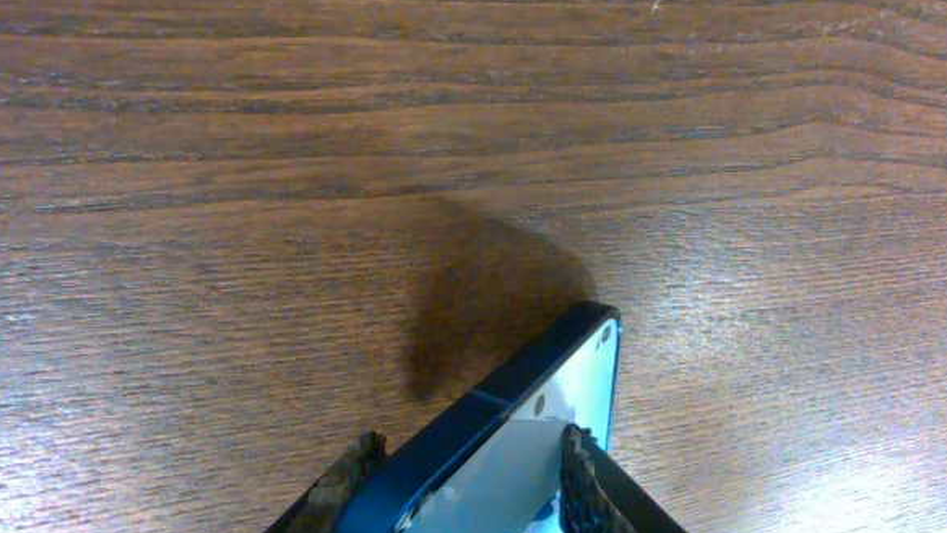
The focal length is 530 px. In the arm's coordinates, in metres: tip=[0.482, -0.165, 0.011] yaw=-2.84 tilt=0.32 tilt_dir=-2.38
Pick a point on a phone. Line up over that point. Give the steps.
Phone: at (457, 507)
Going straight down, the gripper lands at: (473, 462)
Offset right in the picture ≈ -0.008 m
Offset up in the picture ≈ 0.009 m (measured parallel to the ground, though from here the point appears below the landing spot)
Picture right, in the arm's axes = (cos(yaw), sin(yaw)) = (cos(-2.84), sin(-2.84)) = (-0.955, -0.297)
Picture up, in the arm's axes = (-sin(yaw), cos(yaw)) = (0.297, -0.955)
Move = offset right * picture right + offset up * picture up = -0.008 * (-0.955, -0.297) + 0.009 * (0.297, -0.955) = (0.010, -0.006) m
Goal = tip + move = (0.482, -0.165) + (0.010, -0.006) = (0.492, -0.171) m
Length of the move = sqrt(0.010^2 + (-0.006)^2) = 0.012 m
Already lined up (within 0.02 m)? 0.012 < 0.02, so yes
